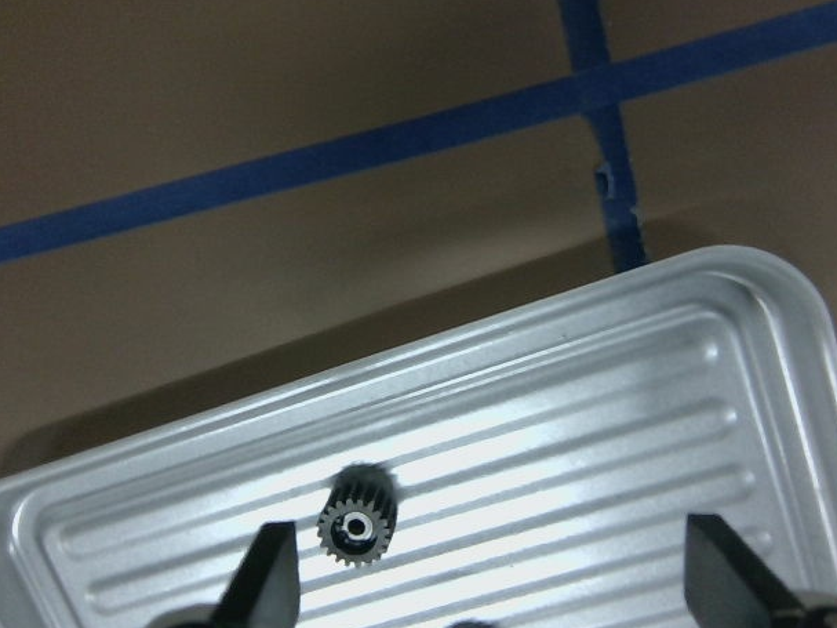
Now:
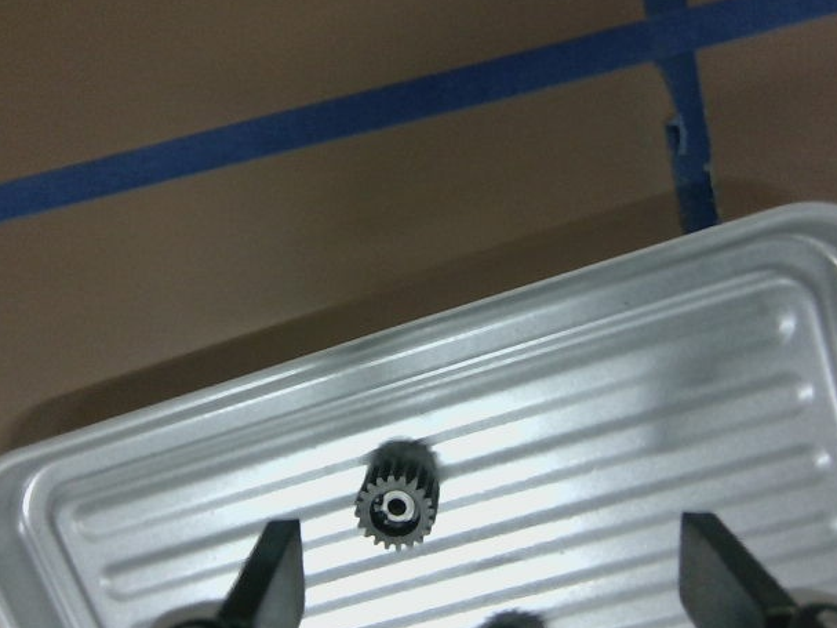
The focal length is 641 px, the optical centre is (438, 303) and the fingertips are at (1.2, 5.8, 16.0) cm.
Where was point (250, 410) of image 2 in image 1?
[222, 437]
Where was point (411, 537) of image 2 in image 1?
[369, 555]
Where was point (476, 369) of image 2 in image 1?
[428, 398]
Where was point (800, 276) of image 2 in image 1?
[722, 310]
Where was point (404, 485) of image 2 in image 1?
[361, 507]
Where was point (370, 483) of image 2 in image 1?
[330, 506]
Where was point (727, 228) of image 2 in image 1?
[656, 266]
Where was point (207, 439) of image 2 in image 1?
[182, 465]
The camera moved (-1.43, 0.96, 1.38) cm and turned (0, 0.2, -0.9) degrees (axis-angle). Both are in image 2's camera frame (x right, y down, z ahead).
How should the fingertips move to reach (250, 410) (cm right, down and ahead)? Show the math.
Match in image 1: (222, 437)
Lens distortion: small
With the camera's turn undone = (222, 437) rotated by (0, -0.2, 0.9) degrees = (217, 434)
Shift in x = 217 - 250 = -33 px
Pixels from centre = 217 - 438 = -221 px
Depth = (focal length × move right - pixels from centre × move ahead) / shift = (641 × (-1.43) - (-221) × 1.38) / (-33) = (-916.63 - (-304.98)) / (-33) = -611.65 / (-33) = 18.5 cm
Right of the camera = (x - centre x) × depth / focal length = (250 - 438) × 18.5 / 641 = -5.4 cm
Down from the camera = (y - centre y) × depth / focal length = (410 - 303) × 18.5 / 641 = 3.1 cm
From the fingertips = (right, down, depth) - fingertips = (-5.4, 3.1, 18.5) - (1.2, 5.8, 16.0) = (-6.6, -2.7, 2.5) cm
Between the fingers? no
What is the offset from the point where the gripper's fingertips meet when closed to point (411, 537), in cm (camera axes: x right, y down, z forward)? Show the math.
Match in image 1: (369, 555)
Lens distortion: small
With the camera's turn undone = (369, 555) rotated by (0, -0.2, 0.9) degrees = (363, 554)
Shift in x = 363 - 411 = -48 px
Pixels from centre = 363 - 438 = -75 px
Depth = (focal length × move right - pixels from centre × move ahead) / shift = (641 × (-1.43) - (-75) × 1.38) / (-48) = (-916.63 - (-103.5)) / (-48) = -813.13 / (-48) = 16.9 cm
Right of the camera = (x - centre x) × depth / focal length = (411 - 438) × 16.9 / 641 = -0.7 cm
Down from the camera = (y - centre y) × depth / focal length = (537 - 303) × 16.9 / 641 = 6.2 cm
From the fingertips = (right, down, depth) - fingertips = (-0.7, 6.2, 16.9) - (1.2, 5.8, 16.0) = (-1.9, 0.4, 0.9) cm
Between the fingers? maybe
